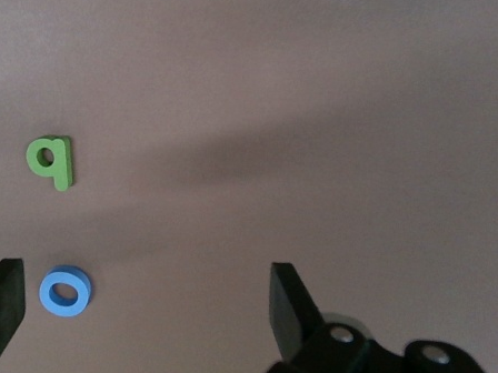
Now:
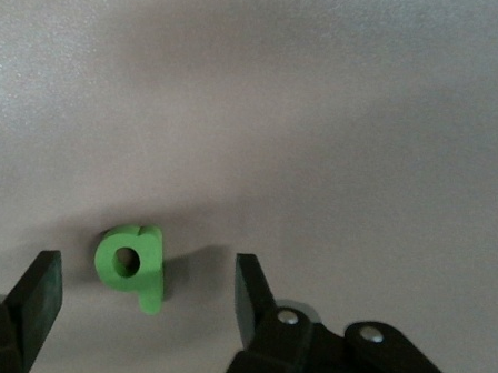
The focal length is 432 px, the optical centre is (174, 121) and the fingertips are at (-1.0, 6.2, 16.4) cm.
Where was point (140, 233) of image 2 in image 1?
[54, 139]
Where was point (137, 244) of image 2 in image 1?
[52, 146]
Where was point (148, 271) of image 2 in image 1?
[59, 163]
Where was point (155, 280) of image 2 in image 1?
[63, 168]
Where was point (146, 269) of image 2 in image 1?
[58, 162]
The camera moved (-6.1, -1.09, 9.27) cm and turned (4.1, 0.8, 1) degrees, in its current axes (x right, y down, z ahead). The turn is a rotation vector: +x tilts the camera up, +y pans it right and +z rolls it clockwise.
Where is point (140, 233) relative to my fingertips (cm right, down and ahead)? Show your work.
Same point in image 1: (54, 139)
Lens distortion: small
With the camera's turn undone = (54, 139) rotated by (-4.1, -0.8, -1) degrees = (47, 172)
Parallax in x = 47 - 140 = -93 px
Pixels from centre = 47 - 174 = -127 px
Depth = (focal length * move right - pixels from centre * move ahead) / parallax = (432 * (-6.1) - (-127) * 9.27) / (-93) = (-2635.2 - (-1177.29)) / (-93) = -1457.91 / (-93) = 15.7 cm
Right of the camera = (x - centre x) * depth / focal length = (140 - 174) * 15.7 / 432 = -1.2 cm
Down from the camera = (y - centre y) * depth / focal length = (233 - 121) * 15.7 / 432 = 4.1 cm
From the fingertips = (right, down, depth) - fingertips = (-1.2, 4.1, 15.7) - (-1.0, 6.2, 16.4) = (-0.2, -2.1, -0.7) cm
Would closing now pinch that exact spot? no
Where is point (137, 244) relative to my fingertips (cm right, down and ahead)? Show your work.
Same point in image 1: (52, 146)
Lens distortion: small
With the camera's turn undone = (52, 146) rotated by (-4.1, -0.8, -1) degrees = (45, 180)
Parallax in x = 45 - 137 = -92 px
Pixels from centre = 45 - 174 = -129 px
Depth = (focal length * move right - pixels from centre * move ahead) / parallax = (432 * (-6.1) - (-129) * 9.27) / (-92) = (-2635.2 - (-1195.83)) / (-92) = -1439.37 / (-92) = 15.6 cm
Right of the camera = (x - centre x) * depth / focal length = (137 - 174) * 15.6 / 432 = -1.3 cm
Down from the camera = (y - centre y) * depth / focal length = (244 - 121) * 15.6 / 432 = 4.4 cm
From the fingertips = (right, down, depth) - fingertips = (-1.3, 4.4, 15.6) - (-1.0, 6.2, 16.4) = (-0.3, -1.8, -0.8) cm
Would closing now pinch that exact spot? maybe
